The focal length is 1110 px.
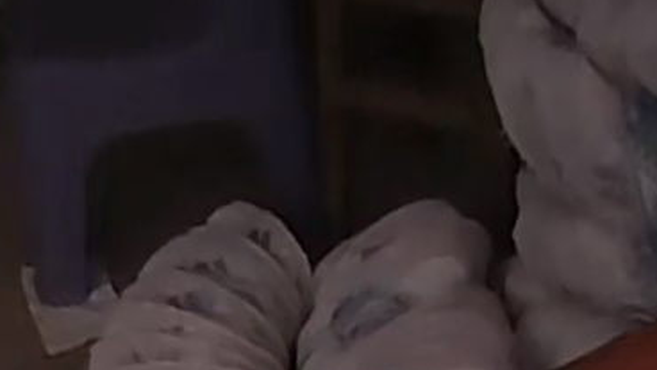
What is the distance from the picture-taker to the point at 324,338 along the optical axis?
110.0 centimetres

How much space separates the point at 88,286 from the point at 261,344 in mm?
413

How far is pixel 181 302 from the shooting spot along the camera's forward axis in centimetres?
114.6

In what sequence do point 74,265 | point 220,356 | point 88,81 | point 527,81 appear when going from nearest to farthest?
point 527,81
point 220,356
point 88,81
point 74,265

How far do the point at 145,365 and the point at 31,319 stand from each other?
0.308 metres

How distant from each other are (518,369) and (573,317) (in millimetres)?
69

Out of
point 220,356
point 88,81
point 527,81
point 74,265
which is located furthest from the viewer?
point 74,265

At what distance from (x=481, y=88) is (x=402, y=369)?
0.298 meters

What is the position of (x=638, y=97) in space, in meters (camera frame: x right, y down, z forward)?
(0.248, -0.070, 0.938)

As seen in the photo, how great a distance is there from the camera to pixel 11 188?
1.314m

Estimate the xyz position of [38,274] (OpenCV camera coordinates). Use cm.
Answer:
(-37.4, 11.5, 140.6)

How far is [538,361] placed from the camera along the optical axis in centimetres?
105.8

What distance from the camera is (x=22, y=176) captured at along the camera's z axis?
1.295 m

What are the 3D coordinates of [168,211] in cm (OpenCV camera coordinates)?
(-19.2, 3.2, 133.0)

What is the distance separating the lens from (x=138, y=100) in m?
1.261

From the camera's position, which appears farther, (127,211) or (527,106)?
(127,211)

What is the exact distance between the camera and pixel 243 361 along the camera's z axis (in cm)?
108.2

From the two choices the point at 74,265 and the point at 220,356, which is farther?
the point at 74,265

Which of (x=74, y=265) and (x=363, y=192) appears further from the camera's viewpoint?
(x=74, y=265)

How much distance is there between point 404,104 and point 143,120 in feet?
1.061

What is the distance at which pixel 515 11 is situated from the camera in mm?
963

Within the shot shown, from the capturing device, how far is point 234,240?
49.17 inches

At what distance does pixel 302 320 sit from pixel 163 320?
0.467 ft
